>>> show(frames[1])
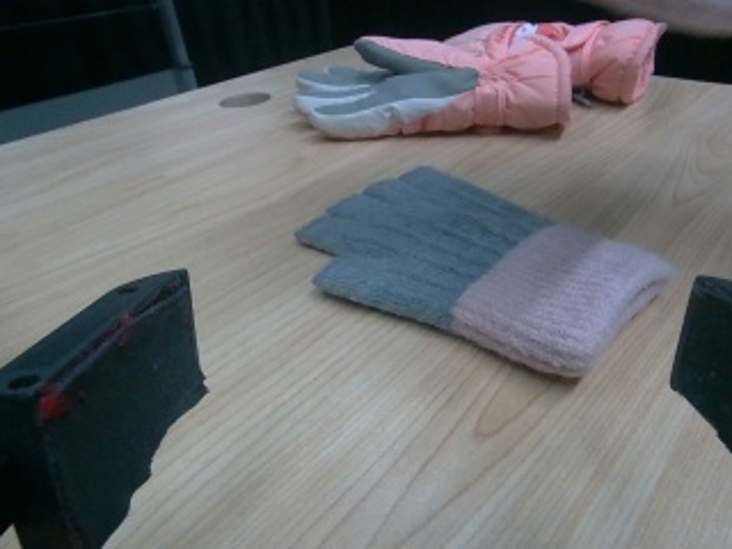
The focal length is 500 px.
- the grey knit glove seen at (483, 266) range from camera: 20.0cm
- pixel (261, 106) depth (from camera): 46.8cm
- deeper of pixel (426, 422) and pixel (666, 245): pixel (666, 245)
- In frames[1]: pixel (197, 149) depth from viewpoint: 38.5cm
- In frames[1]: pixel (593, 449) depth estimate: 14.4cm
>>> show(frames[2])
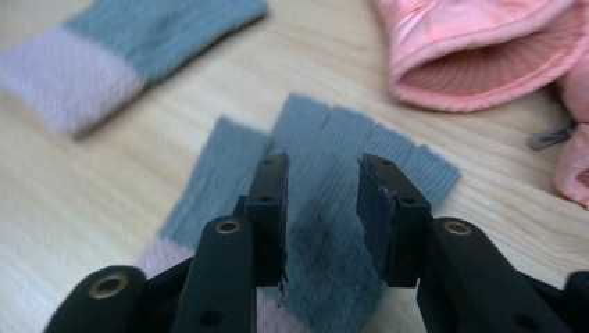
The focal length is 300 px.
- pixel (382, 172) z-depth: 8.9cm
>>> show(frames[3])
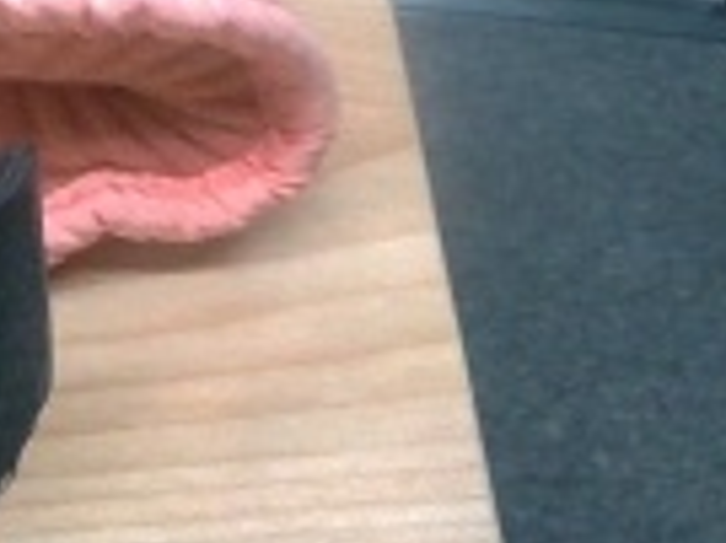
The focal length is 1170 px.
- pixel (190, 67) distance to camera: 13.4cm
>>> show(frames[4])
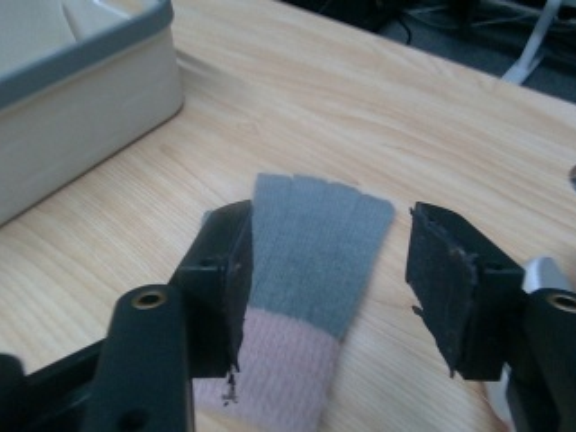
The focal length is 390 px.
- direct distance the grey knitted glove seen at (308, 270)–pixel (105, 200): 15.1cm
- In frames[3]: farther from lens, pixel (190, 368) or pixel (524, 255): pixel (524, 255)
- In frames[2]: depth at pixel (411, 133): 16.3cm
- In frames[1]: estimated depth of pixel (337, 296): 21.7cm
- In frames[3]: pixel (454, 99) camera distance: 119.4cm
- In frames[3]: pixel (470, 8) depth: 131.3cm
